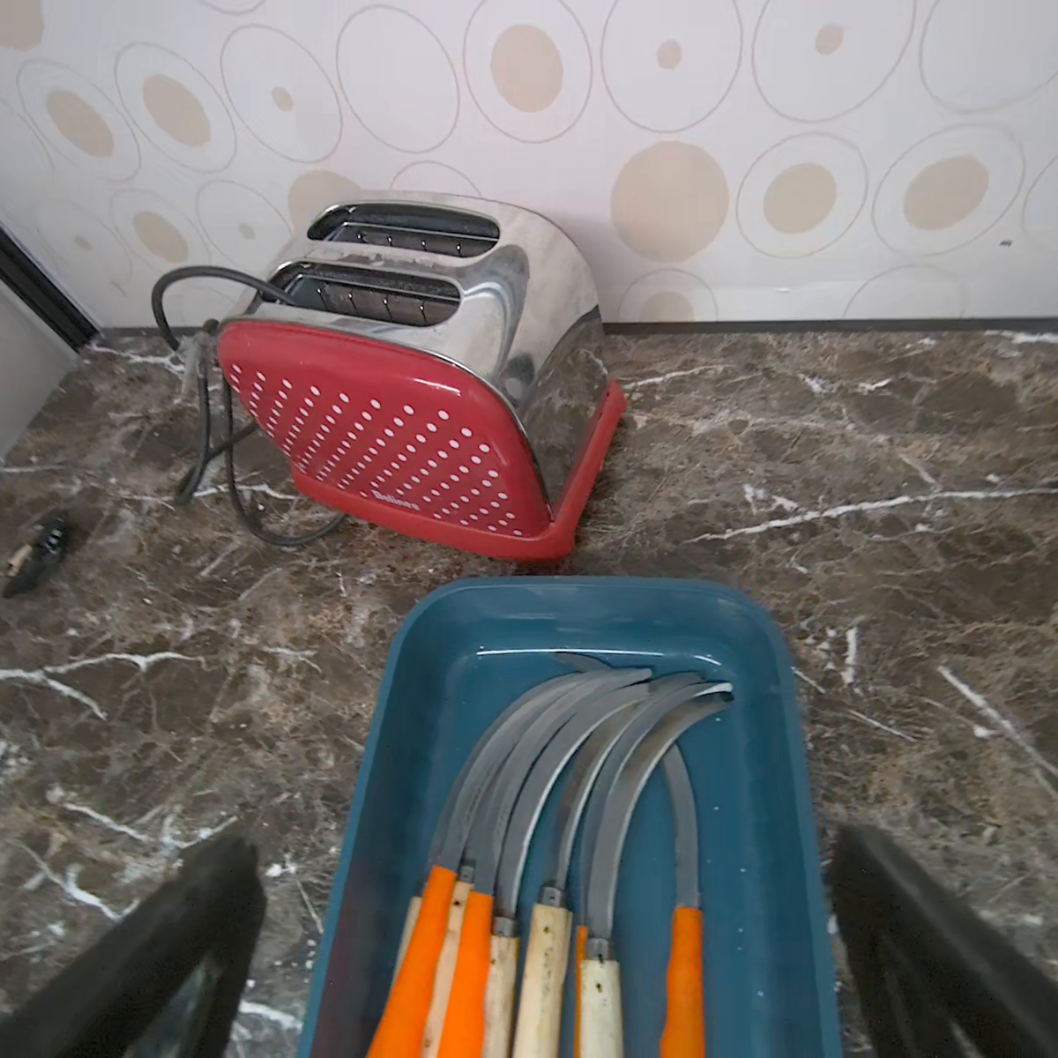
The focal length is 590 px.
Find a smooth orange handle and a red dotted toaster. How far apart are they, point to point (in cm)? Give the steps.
Smooth orange handle: pixel (686, 1011), depth ~ 31.3 cm
Red dotted toaster: pixel (428, 387), depth ~ 35.0 cm
Difference in the image plane ~ 34.7 cm
Depth difference = 35.0 - 31.3 = 3.7 cm
Straight-line distance = sqrt(difference in the image plane**2 + depth difference**2) = sqrt(34.7**2 + 3.7**2) = 34.9 cm
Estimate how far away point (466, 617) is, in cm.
42.0
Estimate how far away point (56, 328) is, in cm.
77.9
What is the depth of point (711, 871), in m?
0.355
